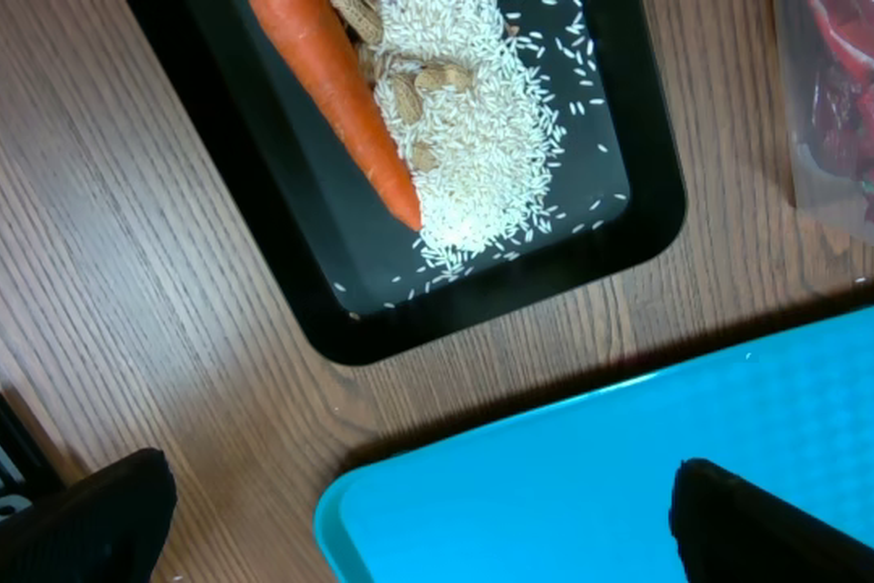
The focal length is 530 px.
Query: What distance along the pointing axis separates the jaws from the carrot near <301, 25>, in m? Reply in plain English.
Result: Only counting the approach direction, the carrot near <301, 25> is forward of the fingertip plane by 0.171 m.
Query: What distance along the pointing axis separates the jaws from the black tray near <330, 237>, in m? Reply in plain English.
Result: Only counting the approach direction, the black tray near <330, 237> is forward of the fingertip plane by 0.190 m.
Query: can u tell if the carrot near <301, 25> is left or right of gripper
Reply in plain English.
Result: With the gripper as reference, the carrot near <301, 25> sits to the left.
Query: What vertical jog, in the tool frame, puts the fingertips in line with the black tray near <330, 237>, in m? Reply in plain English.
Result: The up/down move of the end effector in its own frame that lines it up with the black tray near <330, 237> is 0.023 m down.
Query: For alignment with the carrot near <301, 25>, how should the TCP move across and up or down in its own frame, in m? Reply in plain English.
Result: The sideways and vertical offset from the gripper's axis to the carrot near <301, 25> is 0.050 m left and 0.076 m up.
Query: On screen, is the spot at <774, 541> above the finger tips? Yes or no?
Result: No.
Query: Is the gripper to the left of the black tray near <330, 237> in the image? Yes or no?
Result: No.
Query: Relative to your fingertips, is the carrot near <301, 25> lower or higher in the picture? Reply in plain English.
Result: In the picture, the carrot near <301, 25> appears higher than the fingertips.
